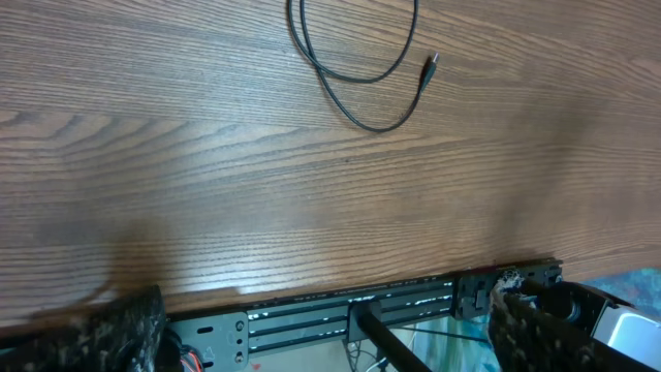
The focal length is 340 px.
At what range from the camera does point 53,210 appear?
304 mm

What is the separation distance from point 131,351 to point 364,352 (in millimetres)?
430

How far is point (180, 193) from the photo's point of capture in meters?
0.345

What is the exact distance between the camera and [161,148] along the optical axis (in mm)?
332

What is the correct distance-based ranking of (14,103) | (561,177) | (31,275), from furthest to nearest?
(561,177) → (31,275) → (14,103)

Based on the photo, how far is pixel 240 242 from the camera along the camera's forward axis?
0.377 metres

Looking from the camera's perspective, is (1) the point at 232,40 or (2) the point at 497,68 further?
(2) the point at 497,68

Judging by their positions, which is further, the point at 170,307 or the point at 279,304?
the point at 279,304

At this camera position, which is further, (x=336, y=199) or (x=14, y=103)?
(x=336, y=199)

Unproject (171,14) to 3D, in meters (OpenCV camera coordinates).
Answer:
(-0.153, -0.165, 0.319)

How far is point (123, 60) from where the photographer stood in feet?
1.013

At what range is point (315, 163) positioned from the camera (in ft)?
1.310

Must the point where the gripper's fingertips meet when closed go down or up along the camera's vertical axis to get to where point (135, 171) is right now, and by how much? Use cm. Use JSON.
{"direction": "up", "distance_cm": 4.9}

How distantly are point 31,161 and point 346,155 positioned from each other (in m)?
0.308

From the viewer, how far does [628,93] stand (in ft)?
2.055

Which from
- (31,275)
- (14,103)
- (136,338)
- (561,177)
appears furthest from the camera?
(561,177)

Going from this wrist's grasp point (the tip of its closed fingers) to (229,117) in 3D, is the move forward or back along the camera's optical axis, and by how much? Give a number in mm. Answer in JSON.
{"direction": "forward", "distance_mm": 258}

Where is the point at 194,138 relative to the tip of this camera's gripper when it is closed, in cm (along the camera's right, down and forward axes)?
(-13.9, -8.3, 24.8)

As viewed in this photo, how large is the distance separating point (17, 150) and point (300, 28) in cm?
28.9

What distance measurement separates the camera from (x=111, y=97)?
30.9cm

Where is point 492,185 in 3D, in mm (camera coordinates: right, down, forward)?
(250, -2, 520)

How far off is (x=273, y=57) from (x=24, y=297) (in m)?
0.331

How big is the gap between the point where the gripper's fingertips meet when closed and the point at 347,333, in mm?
366

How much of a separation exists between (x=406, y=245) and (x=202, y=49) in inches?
13.73

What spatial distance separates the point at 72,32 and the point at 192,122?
12.1cm

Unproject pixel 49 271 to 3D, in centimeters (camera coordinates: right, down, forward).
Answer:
(-26.4, 7.9, 31.0)

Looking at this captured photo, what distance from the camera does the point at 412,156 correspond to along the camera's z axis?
453mm
